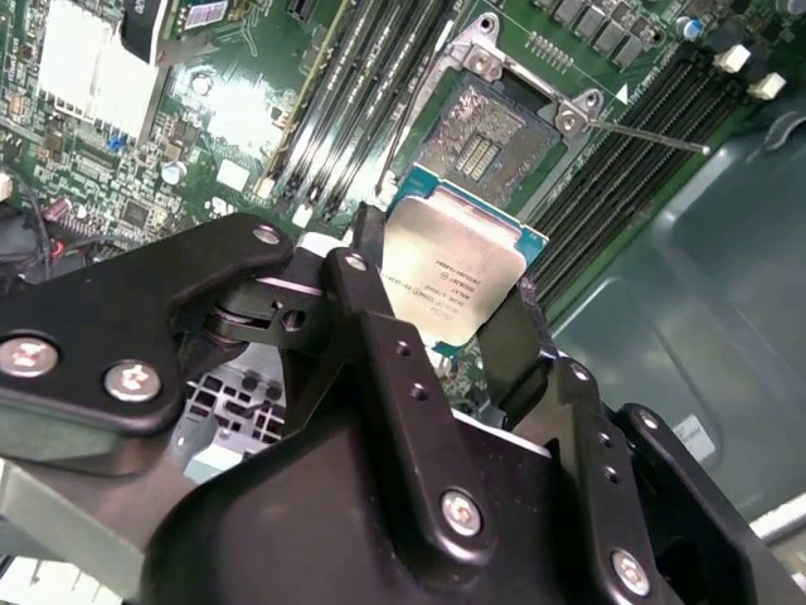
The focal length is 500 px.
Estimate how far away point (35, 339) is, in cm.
5.9
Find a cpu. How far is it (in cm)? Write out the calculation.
Pixel: (454, 271)
Endpoints: (383, 231), (503, 300)
Span in pixels = √((503 − 383)² + (300 − 231)²) = 138 px
Physical span ≈ 4.2 cm
Depth = focal length × physical span / span in pixels = 500 × 4.2 / 138 = 15.2 cm
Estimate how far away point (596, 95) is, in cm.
21.4
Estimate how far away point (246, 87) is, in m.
0.217
